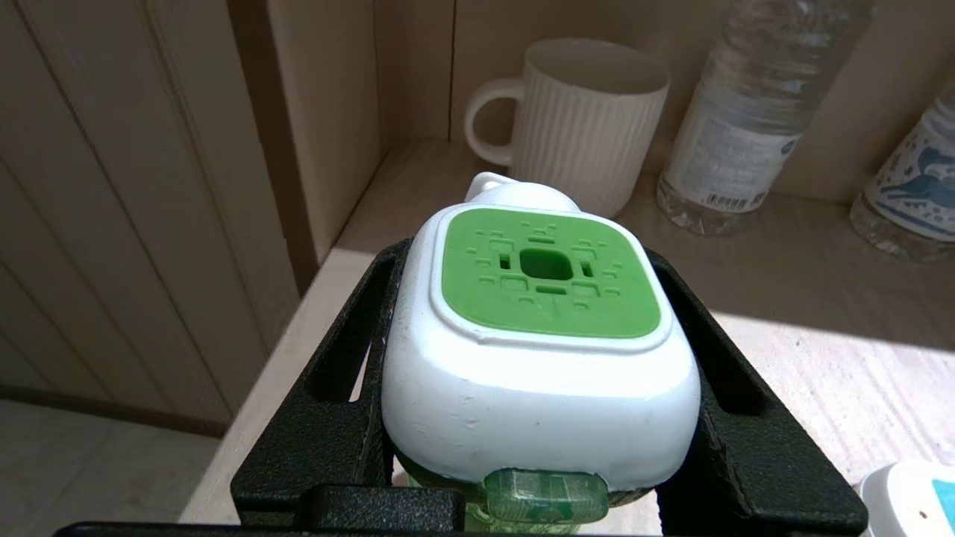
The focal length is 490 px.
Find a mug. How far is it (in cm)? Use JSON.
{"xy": [588, 94], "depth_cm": 27.2}
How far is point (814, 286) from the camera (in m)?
0.313
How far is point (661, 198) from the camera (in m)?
0.348
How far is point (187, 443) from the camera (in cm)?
100.5
